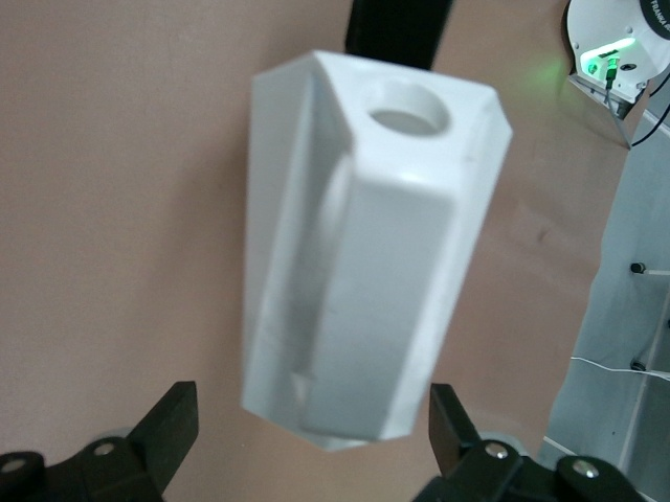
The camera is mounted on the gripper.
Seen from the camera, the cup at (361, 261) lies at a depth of 16 centimetres.
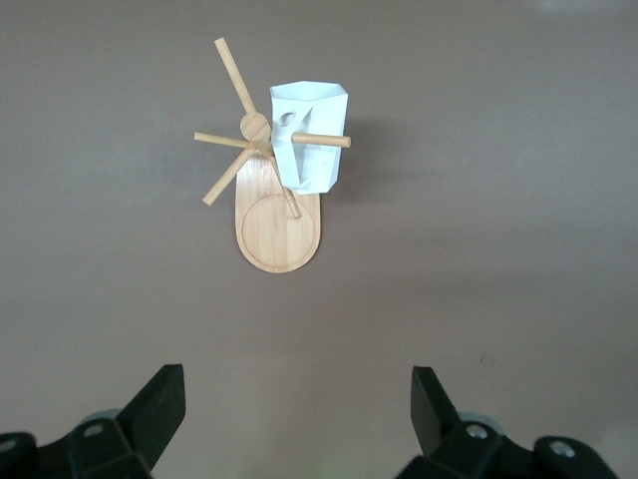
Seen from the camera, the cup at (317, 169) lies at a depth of 41 centimetres.
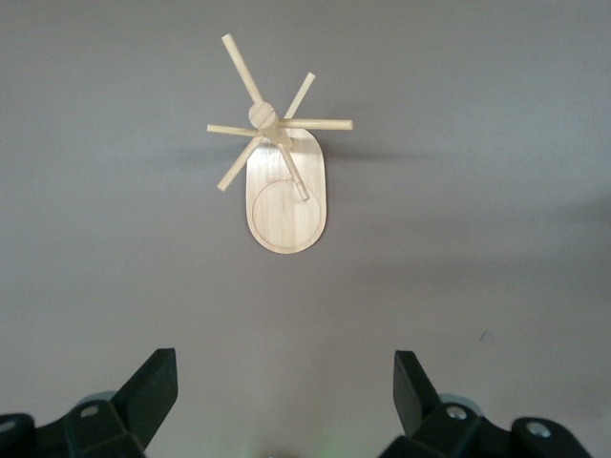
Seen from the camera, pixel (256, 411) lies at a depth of 70 centimetres.
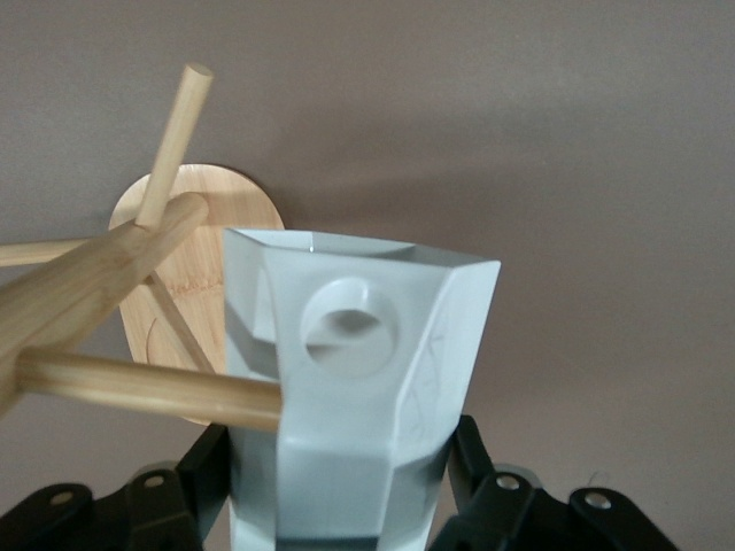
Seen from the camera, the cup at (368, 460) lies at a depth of 11 centimetres.
